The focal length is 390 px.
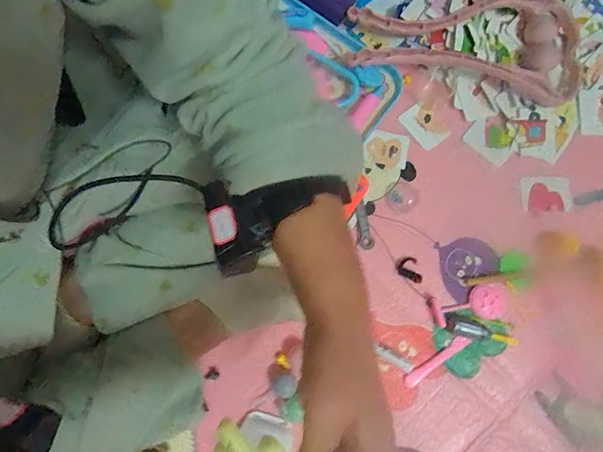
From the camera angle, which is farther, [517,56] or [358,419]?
[517,56]

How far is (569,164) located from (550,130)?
5.4cm

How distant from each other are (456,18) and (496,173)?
0.766ft

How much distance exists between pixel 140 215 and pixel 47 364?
0.18 m

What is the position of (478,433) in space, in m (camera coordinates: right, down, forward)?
(0.223, 0.262, 0.515)

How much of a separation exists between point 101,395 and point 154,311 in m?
0.10

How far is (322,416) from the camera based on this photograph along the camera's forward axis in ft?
0.76

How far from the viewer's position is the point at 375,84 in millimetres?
574

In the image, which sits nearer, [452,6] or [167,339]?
[167,339]

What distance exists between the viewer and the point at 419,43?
604 millimetres

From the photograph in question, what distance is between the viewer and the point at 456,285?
0.54m

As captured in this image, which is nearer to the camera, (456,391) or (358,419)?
(358,419)

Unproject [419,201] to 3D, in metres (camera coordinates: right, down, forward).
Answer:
(0.164, -0.035, 0.557)

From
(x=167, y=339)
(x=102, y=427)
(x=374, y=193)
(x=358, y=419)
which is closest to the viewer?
(x=358, y=419)

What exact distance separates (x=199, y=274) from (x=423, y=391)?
321 millimetres

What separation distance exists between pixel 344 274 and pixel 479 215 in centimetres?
36.5

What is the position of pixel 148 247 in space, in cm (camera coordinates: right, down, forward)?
(-17.8, 2.5, 45.4)

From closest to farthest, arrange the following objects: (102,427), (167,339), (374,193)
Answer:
(102,427)
(167,339)
(374,193)

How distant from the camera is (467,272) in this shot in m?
0.54

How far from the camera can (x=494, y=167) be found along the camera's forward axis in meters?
0.57

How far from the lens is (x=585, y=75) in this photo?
23.62 inches

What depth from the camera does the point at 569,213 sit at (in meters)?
0.56

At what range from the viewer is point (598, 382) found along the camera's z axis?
51.9 cm
